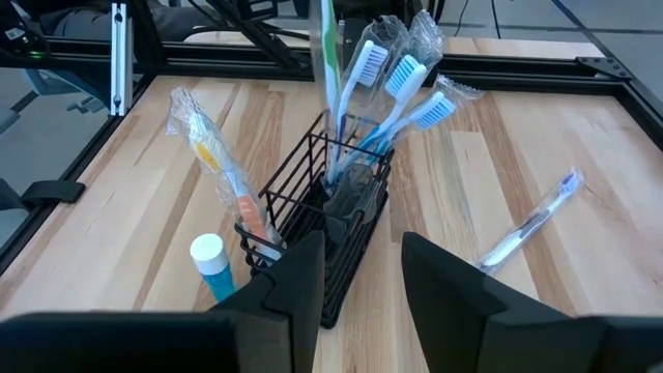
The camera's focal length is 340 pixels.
Q: how far do I still have to push forward to be even with the orange wrapped toothbrush @ (212, 155)
Measure in cm.
A: 6.4 cm
Q: Which way should the end effector shift to line up with the orange wrapped toothbrush @ (212, 155), left or right?
A: left
Q: wrist camera: gripper needs up or down to point at the orange wrapped toothbrush @ (212, 155)?
A: up
